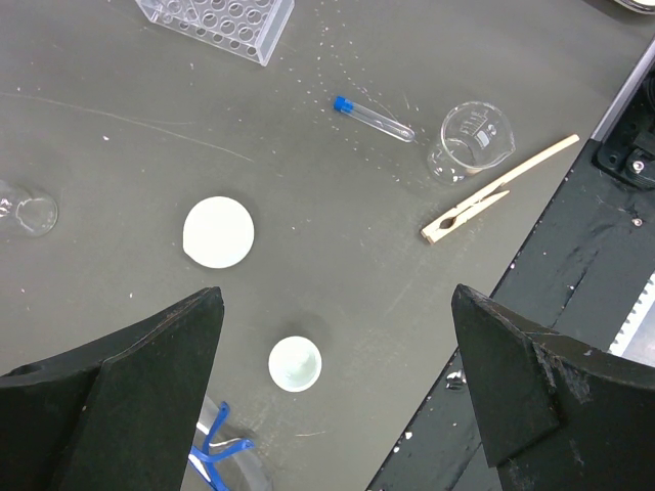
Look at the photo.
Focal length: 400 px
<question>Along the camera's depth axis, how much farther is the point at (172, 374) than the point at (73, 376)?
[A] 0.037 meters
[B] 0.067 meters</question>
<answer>A</answer>
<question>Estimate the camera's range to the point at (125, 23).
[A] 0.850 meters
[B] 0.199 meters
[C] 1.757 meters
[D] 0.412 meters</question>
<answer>D</answer>
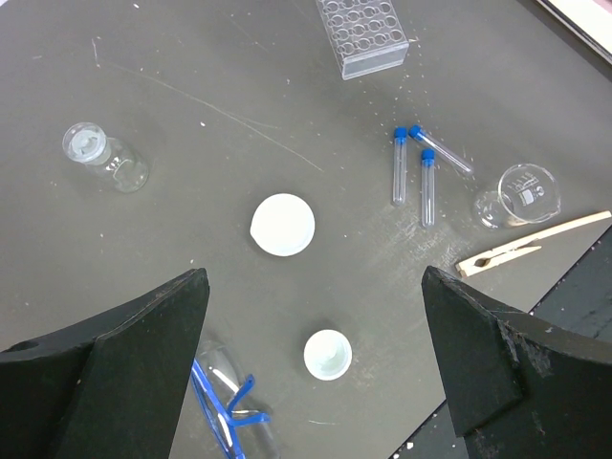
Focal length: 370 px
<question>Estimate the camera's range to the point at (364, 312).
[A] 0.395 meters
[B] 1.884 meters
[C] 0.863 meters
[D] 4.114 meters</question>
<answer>A</answer>
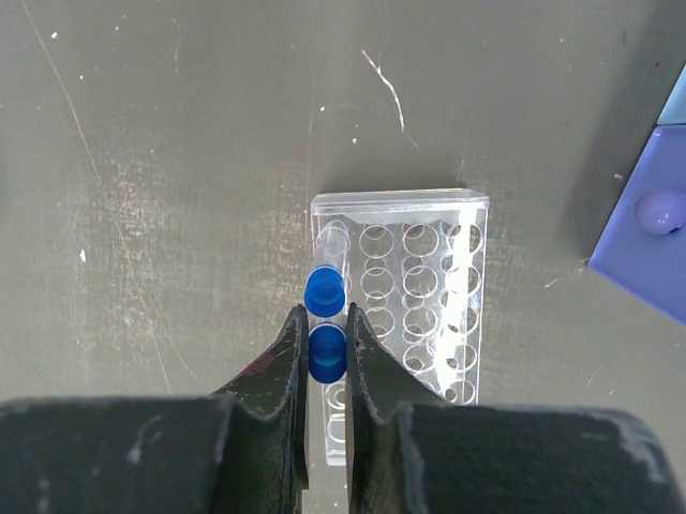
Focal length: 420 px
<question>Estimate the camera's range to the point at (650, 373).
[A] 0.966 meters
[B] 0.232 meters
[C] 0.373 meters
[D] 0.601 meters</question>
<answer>B</answer>
